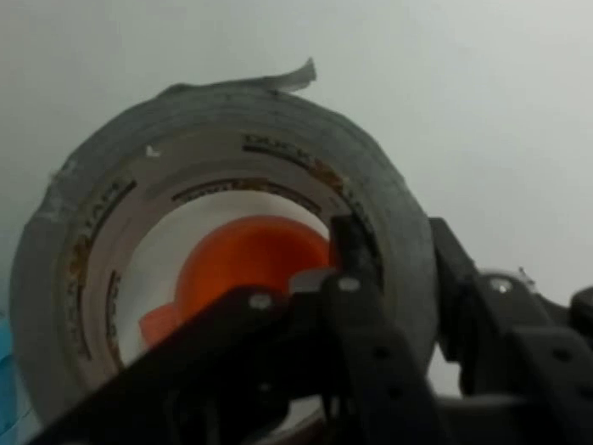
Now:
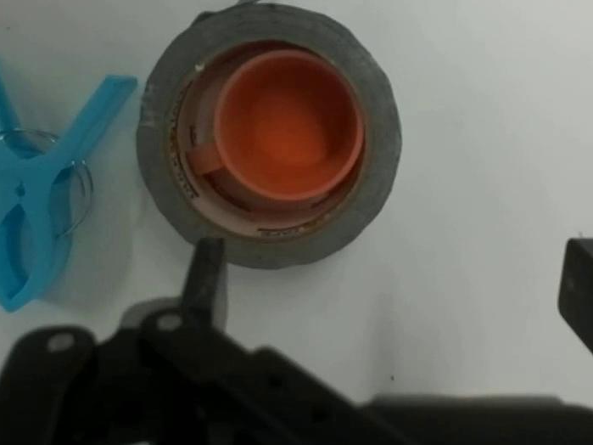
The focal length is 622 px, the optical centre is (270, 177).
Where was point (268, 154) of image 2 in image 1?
hidden
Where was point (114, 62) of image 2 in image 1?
hidden
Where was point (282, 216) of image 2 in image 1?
hidden
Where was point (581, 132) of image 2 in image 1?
out of view
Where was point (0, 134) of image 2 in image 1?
out of view
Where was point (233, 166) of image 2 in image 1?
hidden
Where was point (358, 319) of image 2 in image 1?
out of view
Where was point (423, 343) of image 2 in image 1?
out of view
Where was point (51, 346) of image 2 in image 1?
on the gripper
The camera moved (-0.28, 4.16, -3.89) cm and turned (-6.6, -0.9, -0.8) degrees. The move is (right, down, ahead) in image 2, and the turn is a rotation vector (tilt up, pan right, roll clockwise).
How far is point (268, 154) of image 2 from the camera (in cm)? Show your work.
Match in image 1: hidden, so can't triangulate
Depth ≈ 27.3 cm
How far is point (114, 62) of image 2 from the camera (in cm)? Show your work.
Match in image 1: hidden, so can't triangulate
Depth ≈ 28.5 cm
